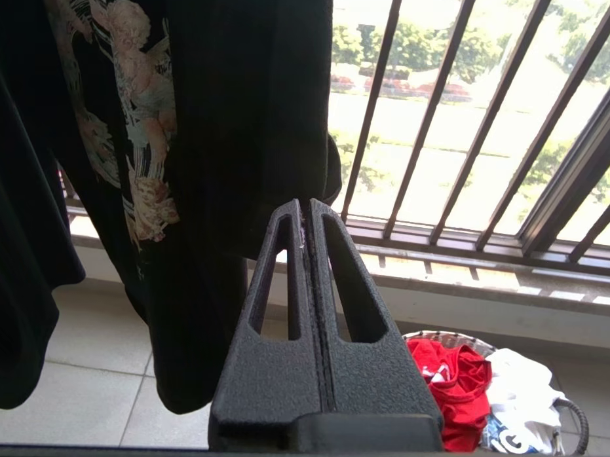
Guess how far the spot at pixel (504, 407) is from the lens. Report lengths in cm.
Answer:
Depth: 84.1cm.
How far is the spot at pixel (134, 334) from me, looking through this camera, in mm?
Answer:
The spot at pixel (134, 334) sits about 1206mm away.
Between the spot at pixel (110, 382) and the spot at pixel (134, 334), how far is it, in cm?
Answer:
15.2cm
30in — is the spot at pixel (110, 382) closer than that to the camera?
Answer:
no
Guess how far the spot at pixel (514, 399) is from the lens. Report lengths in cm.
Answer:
Roughly 85.4cm from the viewpoint.
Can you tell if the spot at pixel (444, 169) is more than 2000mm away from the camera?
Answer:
no
